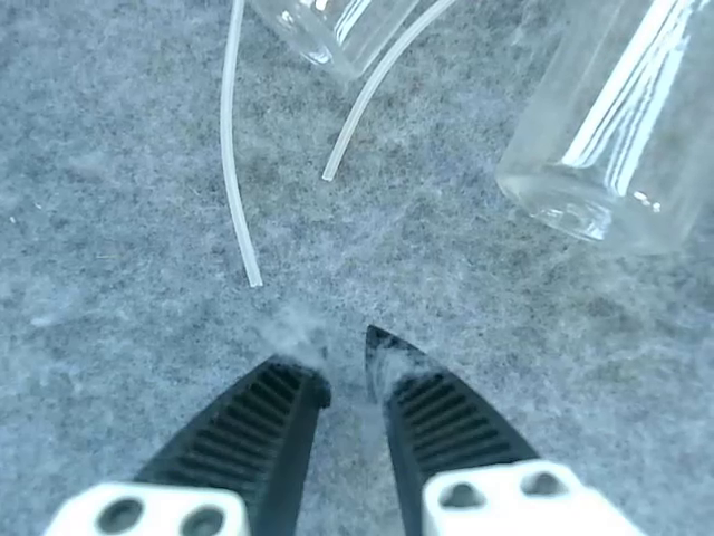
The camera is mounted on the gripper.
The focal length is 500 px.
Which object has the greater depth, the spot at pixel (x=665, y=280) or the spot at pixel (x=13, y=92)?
the spot at pixel (x=13, y=92)
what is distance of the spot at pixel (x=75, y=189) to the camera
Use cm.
15 centimeters
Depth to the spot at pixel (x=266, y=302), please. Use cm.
14 centimeters
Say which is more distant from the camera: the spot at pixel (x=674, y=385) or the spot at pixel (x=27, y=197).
the spot at pixel (x=27, y=197)
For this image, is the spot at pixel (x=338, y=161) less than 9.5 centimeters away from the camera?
nope
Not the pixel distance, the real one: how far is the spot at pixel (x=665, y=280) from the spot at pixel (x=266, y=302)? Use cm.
10 centimeters
